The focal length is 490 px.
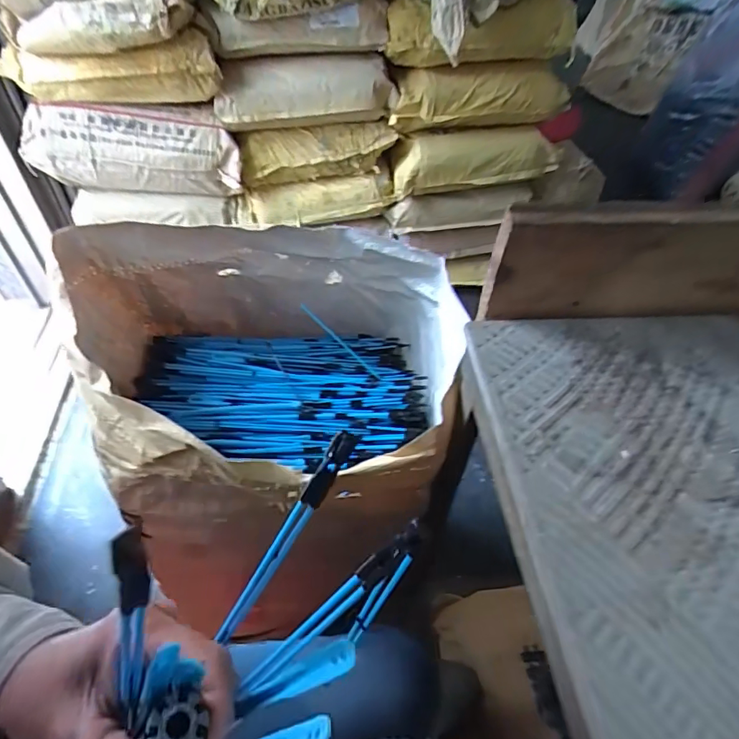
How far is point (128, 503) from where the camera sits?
0.529 m

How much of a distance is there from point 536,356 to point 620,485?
113 millimetres

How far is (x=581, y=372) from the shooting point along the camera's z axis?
0.376 meters

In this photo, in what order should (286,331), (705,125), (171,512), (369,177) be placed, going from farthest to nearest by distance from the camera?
1. (705,125)
2. (369,177)
3. (286,331)
4. (171,512)

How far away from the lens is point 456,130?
1212 millimetres

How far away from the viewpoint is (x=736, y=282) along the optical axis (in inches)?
15.69

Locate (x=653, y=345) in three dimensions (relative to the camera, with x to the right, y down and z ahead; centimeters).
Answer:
(23.3, -2.0, 40.2)

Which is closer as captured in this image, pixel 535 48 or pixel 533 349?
pixel 533 349

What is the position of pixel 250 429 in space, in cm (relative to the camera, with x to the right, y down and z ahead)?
(-13.4, 6.7, 55.3)

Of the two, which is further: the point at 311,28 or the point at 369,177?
the point at 369,177

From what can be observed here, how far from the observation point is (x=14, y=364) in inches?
74.73

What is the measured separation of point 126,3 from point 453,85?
0.666 m

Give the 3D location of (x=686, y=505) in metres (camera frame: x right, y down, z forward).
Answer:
(0.200, 0.086, 0.310)

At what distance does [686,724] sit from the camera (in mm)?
234

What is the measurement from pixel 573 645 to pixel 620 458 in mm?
127

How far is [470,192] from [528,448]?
1.126 m

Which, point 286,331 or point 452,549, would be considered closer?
point 286,331

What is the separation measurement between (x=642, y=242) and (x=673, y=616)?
254 mm

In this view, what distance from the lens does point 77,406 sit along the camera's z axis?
118.8 centimetres

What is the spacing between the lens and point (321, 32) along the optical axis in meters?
1.047

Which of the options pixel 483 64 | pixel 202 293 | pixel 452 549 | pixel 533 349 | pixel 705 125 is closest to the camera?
pixel 533 349

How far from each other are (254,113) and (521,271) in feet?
3.200

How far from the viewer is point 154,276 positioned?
582 millimetres
